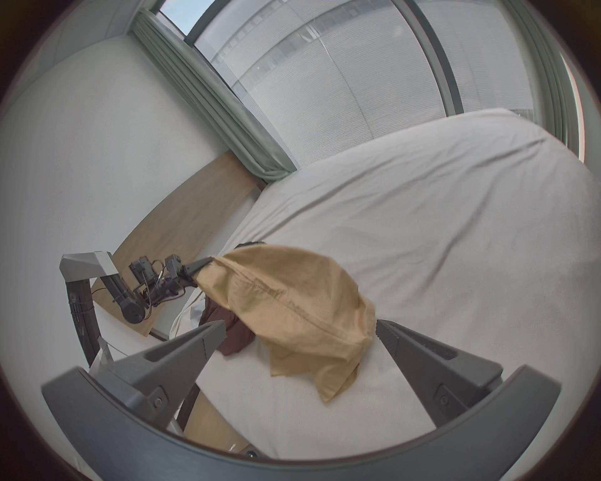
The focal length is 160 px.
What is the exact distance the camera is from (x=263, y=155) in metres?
1.224

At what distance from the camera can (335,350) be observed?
0.652ft

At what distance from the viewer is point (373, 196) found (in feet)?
1.668

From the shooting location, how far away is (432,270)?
25.6 centimetres

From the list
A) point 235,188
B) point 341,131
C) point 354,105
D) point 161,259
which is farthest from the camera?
point 235,188

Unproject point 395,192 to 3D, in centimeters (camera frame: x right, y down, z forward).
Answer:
(30.2, -15.3, 46.0)

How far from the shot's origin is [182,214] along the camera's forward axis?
0.879 metres

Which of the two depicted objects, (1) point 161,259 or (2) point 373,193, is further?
(1) point 161,259

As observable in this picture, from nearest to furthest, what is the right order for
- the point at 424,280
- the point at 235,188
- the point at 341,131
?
1. the point at 424,280
2. the point at 341,131
3. the point at 235,188

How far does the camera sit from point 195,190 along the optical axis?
3.159 feet

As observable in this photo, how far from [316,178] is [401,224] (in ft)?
2.131

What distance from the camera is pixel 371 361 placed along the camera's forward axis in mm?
221

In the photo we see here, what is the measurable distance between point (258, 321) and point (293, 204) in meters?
0.622

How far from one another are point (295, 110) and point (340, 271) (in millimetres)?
1307

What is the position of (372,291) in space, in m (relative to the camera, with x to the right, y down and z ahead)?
(0.149, 0.104, 0.310)

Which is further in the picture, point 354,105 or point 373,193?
point 354,105

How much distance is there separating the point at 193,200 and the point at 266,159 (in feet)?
2.189

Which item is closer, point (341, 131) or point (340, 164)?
point (340, 164)

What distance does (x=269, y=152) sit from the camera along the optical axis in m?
1.201

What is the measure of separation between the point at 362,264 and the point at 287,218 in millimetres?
451

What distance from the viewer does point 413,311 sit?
0.236m

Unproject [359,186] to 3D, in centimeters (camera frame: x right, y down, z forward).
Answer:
(23.3, -21.6, 60.2)

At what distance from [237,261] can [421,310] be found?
399 mm
